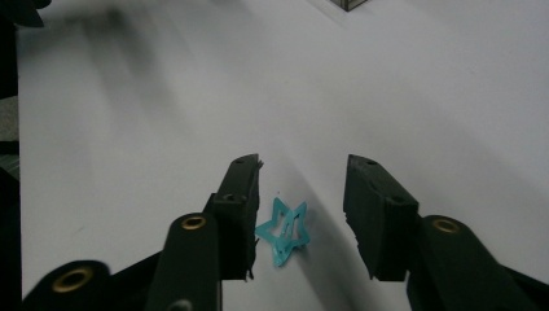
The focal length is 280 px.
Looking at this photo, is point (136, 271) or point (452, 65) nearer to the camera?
point (136, 271)

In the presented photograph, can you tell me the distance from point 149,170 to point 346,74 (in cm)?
13.0

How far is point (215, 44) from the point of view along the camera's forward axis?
0.690ft

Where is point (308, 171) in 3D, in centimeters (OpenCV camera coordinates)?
(1.8, 0.8, 14.3)

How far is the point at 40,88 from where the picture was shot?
0.735 ft

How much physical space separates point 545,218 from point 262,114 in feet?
0.45

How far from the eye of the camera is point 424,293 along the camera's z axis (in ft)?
0.20

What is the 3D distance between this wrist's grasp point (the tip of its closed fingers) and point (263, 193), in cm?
3.5

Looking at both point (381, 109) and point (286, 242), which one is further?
point (381, 109)

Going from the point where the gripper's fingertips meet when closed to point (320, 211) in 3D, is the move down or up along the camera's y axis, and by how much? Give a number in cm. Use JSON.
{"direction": "down", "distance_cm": 2.0}

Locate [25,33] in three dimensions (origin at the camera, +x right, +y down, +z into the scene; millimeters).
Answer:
(-245, -120, 275)

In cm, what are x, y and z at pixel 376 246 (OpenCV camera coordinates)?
(2.7, 2.4, 7.3)

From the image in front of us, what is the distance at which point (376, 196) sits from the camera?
0.07 meters

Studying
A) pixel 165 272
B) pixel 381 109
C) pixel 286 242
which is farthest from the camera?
pixel 381 109

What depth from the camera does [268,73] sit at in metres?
0.18

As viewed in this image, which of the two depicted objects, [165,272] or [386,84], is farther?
[386,84]

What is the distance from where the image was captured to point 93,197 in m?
0.16

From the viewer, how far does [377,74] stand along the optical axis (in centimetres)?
16.7

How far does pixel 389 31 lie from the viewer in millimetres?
184

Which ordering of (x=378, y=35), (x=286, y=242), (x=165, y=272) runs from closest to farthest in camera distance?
1. (x=165, y=272)
2. (x=286, y=242)
3. (x=378, y=35)

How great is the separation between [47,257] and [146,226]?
2.21 inches

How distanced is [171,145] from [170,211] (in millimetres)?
42

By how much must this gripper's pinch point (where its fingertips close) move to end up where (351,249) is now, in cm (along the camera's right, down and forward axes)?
(2.4, 3.4, 0.8)

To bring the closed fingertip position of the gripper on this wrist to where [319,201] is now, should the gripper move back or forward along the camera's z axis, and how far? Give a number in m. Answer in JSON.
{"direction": "forward", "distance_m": 0.022}

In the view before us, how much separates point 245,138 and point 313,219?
61 millimetres

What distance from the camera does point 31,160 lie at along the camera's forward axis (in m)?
0.18
